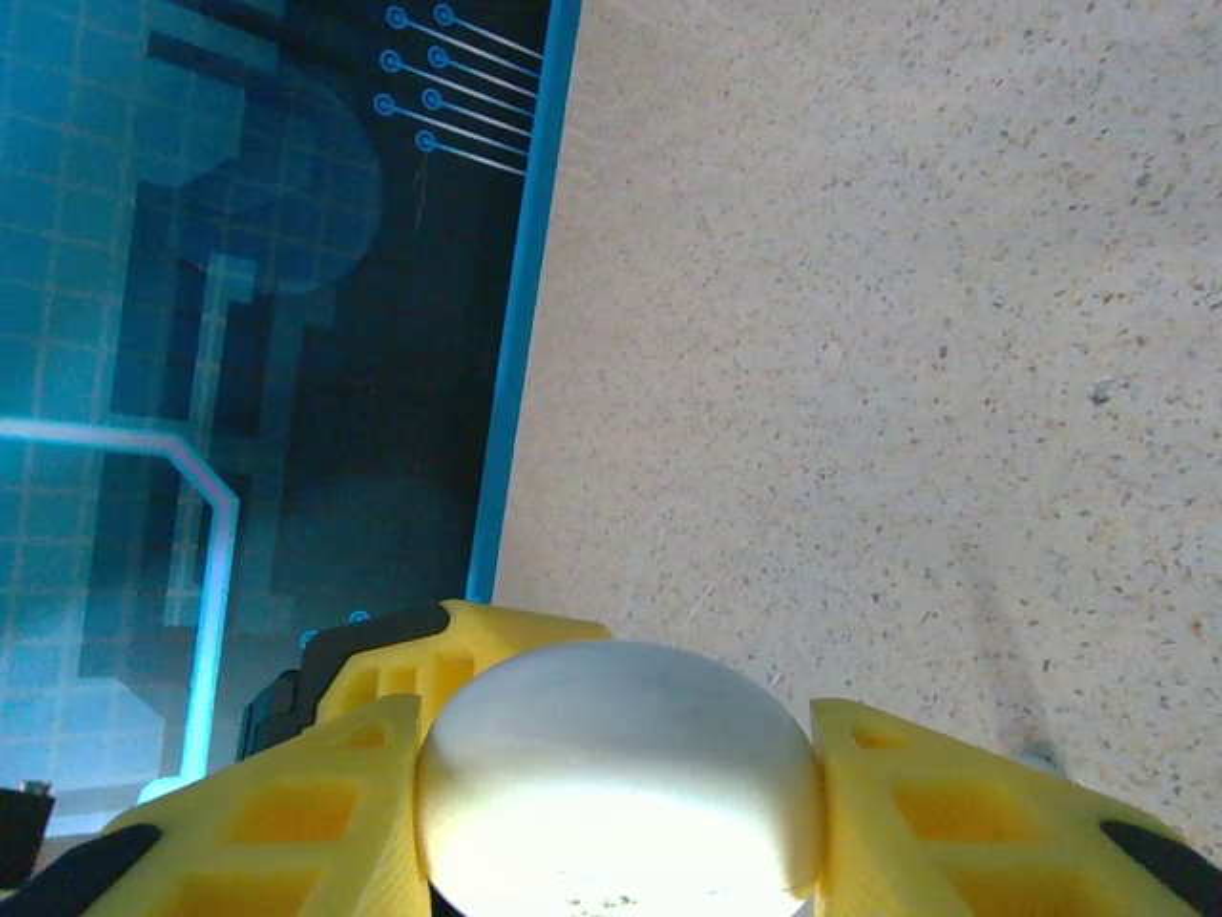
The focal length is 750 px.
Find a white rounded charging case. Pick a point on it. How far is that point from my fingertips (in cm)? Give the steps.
Where the fingertips would meet: pixel (624, 744), depth ≈ 9.3 cm
White rounded charging case: pixel (613, 786), depth ≈ 7.6 cm
Forward = object depth − fingertip depth = 7.6 − 9.3 = -1.7 cm
Right of the fingertips ≈ -0.1 cm
Down from the fingertips ≈ -0.2 cm
Straight-line distance = √(forward² + right² + down²) = √((-1.7)² + (-0.1)² + (-0.2)²) = 1.7 cm
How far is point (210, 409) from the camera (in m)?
0.593
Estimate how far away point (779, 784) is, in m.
0.077
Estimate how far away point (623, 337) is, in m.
0.511
